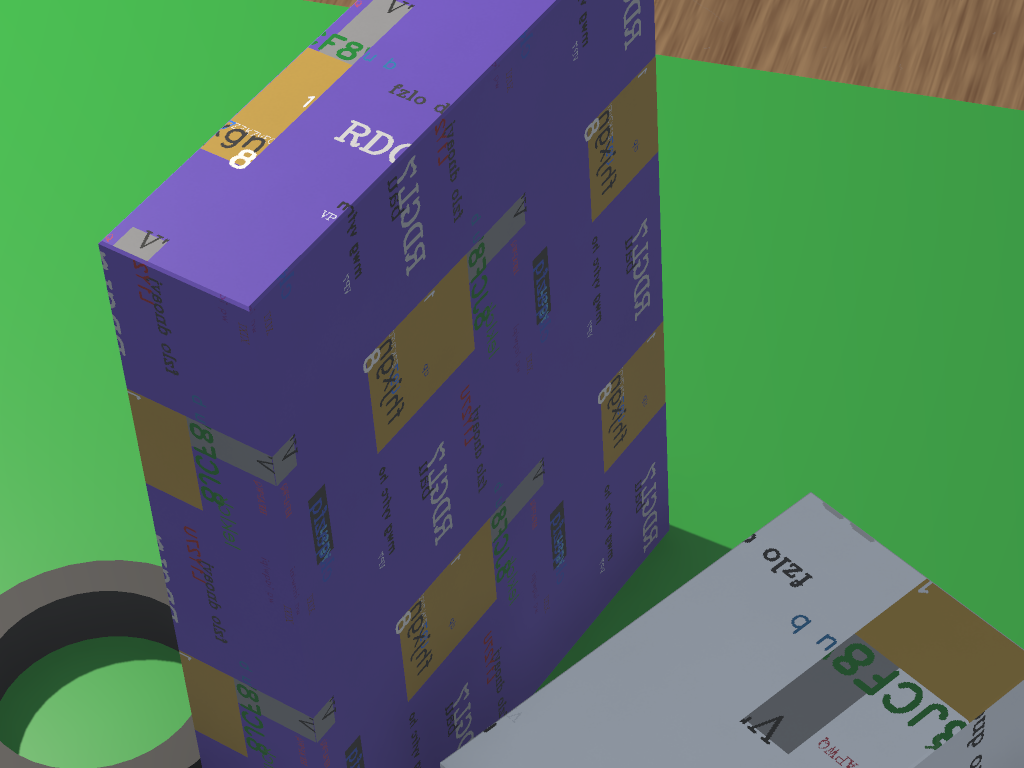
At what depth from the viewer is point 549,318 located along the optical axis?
989mm

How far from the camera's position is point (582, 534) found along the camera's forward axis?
1.073 meters

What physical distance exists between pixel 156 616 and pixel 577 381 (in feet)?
0.594

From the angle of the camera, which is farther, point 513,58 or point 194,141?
point 194,141

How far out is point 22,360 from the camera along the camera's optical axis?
1.215m

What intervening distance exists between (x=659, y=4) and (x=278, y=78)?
1.542 meters

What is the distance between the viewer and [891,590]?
3.377 ft

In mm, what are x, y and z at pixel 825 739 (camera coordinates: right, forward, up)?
(96, 989, -109)

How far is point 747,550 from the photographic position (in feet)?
3.427

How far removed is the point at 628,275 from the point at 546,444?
60 millimetres

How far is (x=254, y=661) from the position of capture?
953 mm

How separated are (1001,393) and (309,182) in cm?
39.0

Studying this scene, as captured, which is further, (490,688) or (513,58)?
(490,688)

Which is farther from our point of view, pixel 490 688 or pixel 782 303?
pixel 782 303

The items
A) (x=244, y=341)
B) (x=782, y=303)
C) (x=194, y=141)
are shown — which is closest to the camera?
(x=244, y=341)

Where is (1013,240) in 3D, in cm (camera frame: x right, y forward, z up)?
(19.1, 123.1, 5.5)

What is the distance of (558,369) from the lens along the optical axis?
100.8 centimetres

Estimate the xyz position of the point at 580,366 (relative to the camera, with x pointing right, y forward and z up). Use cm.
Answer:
(2.2, 102.1, 0.6)

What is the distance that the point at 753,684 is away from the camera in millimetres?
1006

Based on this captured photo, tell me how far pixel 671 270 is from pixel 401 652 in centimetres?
28.8

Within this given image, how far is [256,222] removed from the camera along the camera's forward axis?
858 mm

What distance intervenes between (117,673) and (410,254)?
0.885 feet

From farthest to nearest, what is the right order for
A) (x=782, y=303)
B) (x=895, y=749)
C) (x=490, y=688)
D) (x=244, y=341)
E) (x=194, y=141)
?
1. (x=194, y=141)
2. (x=782, y=303)
3. (x=490, y=688)
4. (x=895, y=749)
5. (x=244, y=341)
